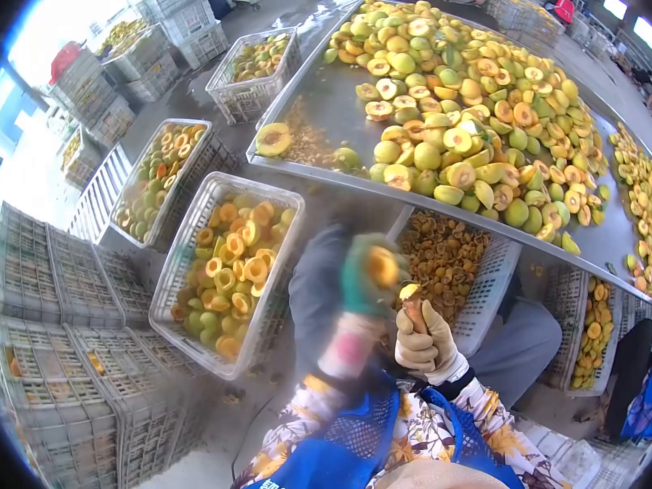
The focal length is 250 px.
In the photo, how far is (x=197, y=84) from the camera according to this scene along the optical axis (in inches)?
55.22

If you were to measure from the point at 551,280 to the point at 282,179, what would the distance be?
1.28m

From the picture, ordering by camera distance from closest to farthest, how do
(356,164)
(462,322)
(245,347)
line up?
(356,164)
(245,347)
(462,322)

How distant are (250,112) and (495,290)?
49.07 inches

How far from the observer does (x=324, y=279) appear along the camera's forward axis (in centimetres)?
44.3

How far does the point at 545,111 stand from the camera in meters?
0.47

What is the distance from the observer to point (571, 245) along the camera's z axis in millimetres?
384

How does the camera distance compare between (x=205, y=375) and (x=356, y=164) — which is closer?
(x=356, y=164)

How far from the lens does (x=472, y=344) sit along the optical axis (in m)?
0.53

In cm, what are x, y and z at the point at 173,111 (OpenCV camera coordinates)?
(-110.3, -94.4, 135.3)

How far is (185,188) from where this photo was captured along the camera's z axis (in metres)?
0.84

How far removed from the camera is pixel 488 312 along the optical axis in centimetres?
54.6

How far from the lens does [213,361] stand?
23.63 inches

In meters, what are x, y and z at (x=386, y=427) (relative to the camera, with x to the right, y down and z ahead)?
(0.077, 0.245, 0.263)

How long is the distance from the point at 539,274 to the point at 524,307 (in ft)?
1.59

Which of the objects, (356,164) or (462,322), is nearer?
(356,164)

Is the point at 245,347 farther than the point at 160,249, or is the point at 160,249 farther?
the point at 160,249

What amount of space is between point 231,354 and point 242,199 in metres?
0.48

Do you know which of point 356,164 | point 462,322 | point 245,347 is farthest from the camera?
point 462,322

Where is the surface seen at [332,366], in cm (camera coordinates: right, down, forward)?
(0.8, 18.0, 33.8)

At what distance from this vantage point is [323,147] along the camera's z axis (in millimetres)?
532

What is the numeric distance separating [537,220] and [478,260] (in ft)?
1.27

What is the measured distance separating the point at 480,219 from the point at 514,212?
0.12 metres
